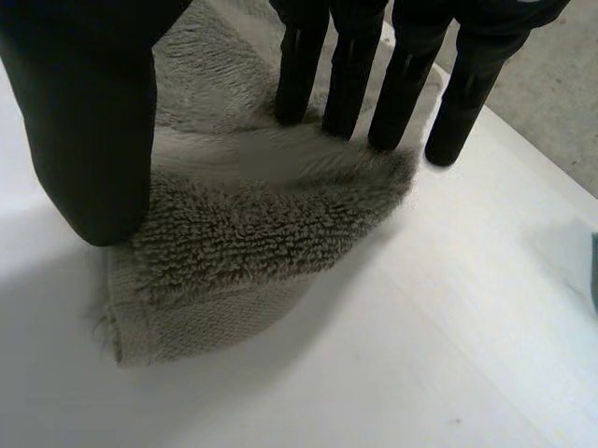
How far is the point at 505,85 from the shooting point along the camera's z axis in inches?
22.72

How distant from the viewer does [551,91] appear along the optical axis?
54.6 cm

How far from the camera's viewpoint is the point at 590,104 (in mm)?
525

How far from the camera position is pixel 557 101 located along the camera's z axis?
1.790 feet

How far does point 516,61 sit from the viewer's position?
0.557 metres

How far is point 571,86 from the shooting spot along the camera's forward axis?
1.740 feet

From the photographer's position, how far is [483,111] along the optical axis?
22.93 inches
